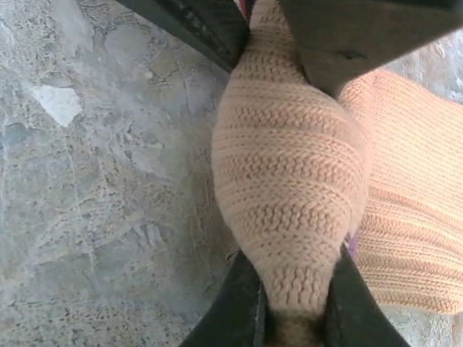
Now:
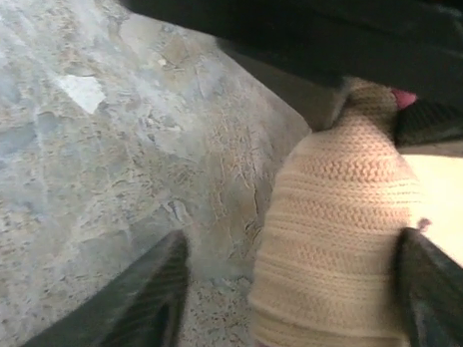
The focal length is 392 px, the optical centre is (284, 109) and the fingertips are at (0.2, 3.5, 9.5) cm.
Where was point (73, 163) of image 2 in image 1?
[39, 178]
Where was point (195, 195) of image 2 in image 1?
[171, 219]
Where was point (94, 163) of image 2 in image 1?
[62, 179]
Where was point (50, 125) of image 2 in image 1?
[18, 137]
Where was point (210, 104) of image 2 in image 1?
[197, 120]
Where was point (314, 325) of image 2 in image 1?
out of view
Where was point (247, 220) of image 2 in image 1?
[230, 250]
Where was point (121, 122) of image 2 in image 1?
[96, 136]
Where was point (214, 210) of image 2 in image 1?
[192, 237]
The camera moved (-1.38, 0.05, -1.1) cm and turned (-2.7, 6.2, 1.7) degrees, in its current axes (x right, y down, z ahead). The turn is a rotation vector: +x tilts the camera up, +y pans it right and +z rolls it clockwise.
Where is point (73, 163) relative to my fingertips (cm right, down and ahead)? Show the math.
Match in image 1: (39, 178)
Lens distortion: small
Without the rotation = (39, 178) rotated by (2.7, -6.2, -1.7) degrees = (-20, 172)
Shift in x = -20 - 73 = -93 px
Pixels from centre = -20 - 284 = -304 px
Depth = (focal length · move right - pixels from centre · move ahead) / shift = (392 · (-1.38) - (-304) · (-1.1)) / (-93) = (-540.96 - 334.4) / (-93) = -875.36 / (-93) = 9.4 cm
Right of the camera = (x - centre x) · depth / focal length = (73 - 284) · 9.4 / 392 = -5.1 cm
Down from the camera = (y - centre y) · depth / focal length = (163 - 109) · 9.4 / 392 = 1.3 cm
Offset = (right, down, depth) - fingertips = (-5.1, 1.3, 9.4) - (0.2, 3.5, 9.5) = (-5.3, -2.2, -0.1) cm
If I closed now, would that point be between the fingertips? no
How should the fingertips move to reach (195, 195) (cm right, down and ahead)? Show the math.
Match in image 1: (171, 219)
Lens distortion: small
Without the rotation = (171, 219) rotated by (2.7, -6.2, -1.7) degrees = (128, 207)
Shift in x = 128 - 195 = -67 px
Pixels from centre = 128 - 284 = -156 px
Depth = (focal length · move right - pixels from centre · move ahead) / shift = (392 · (-1.38) - (-156) · (-1.1)) / (-67) = (-540.96 - 171.6) / (-67) = -712.56 / (-67) = 10.6 cm
Right of the camera = (x - centre x) · depth / focal length = (195 - 284) · 10.6 / 392 = -2.4 cm
Down from the camera = (y - centre y) · depth / focal length = (195 - 109) · 10.6 / 392 = 2.3 cm
Offset = (right, down, depth) - fingertips = (-2.4, 2.3, 10.6) - (0.2, 3.5, 9.5) = (-2.6, -1.2, 1.1) cm
If I closed now, would that point be between the fingertips? maybe
